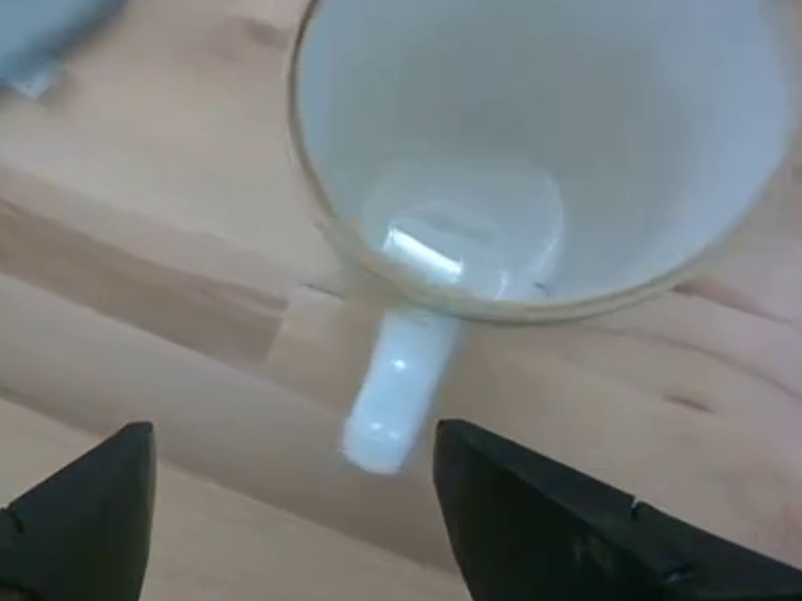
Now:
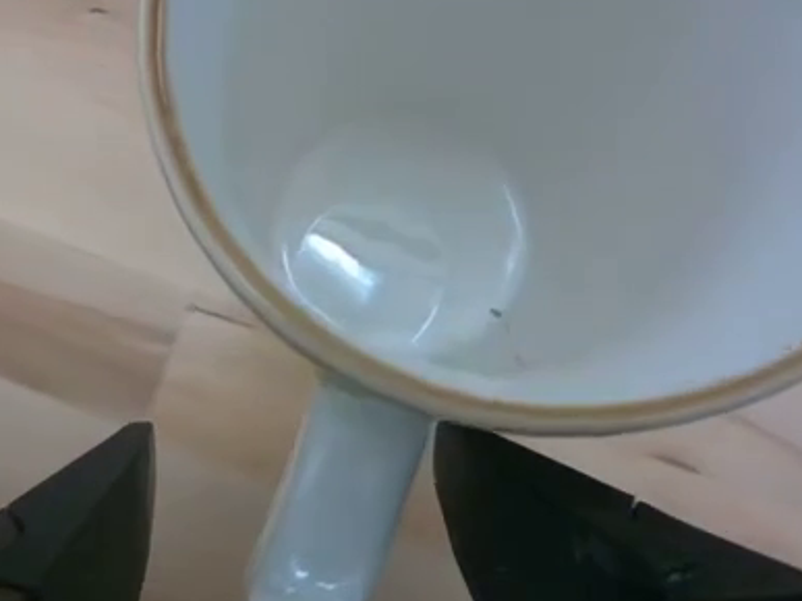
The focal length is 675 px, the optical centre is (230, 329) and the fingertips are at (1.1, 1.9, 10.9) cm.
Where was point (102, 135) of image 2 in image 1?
[236, 155]
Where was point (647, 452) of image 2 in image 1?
[665, 395]
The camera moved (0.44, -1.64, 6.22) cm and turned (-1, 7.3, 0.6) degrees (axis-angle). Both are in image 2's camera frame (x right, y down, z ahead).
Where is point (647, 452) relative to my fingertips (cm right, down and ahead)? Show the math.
Match in image 1: (665, 395)
Lens distortion: small
Corrected for the turn = (665, 395) rotated by (1, -7.3, -0.6) degrees = (552, 375)
Disparity in x = 552 - 647 = -95 px
Pixels from centre = 552 - 230 = 322 px
Depth = (focal length · move right - pixels from centre · move ahead) / disparity = (675 · 0.44 - 322 · 6.22) / (-95) = (297 - 2002.84) / (-95) = -1705.84 / (-95) = 18.0 cm
Right of the camera = (x - centre x) · depth / focal length = (647 - 230) · 18.0 / 675 = 11.1 cm
Down from the camera = (y - centre y) · depth / focal length = (452 - 329) · 18.0 / 675 = 3.3 cm
From the fingertips = (right, down, depth) - fingertips = (11.1, 3.3, 18.0) - (1.1, 1.9, 10.9) = (10.0, 1.4, 7.1) cm
Is that point where the fingertips would close? no
